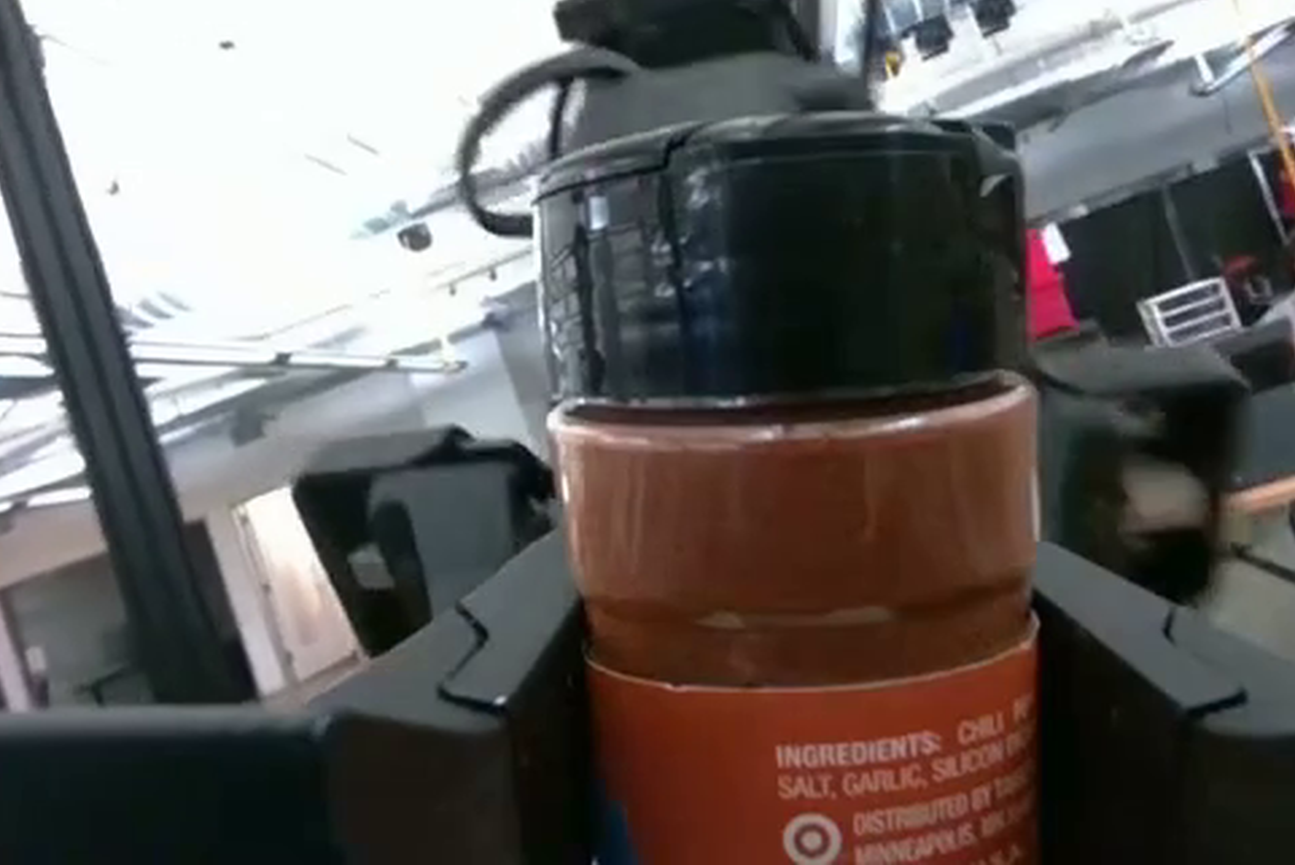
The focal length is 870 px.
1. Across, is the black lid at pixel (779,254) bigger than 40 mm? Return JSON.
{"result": false}
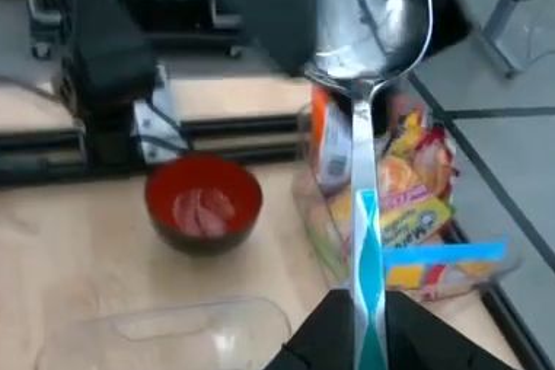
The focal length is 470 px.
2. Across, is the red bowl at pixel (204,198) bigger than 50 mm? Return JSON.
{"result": true}
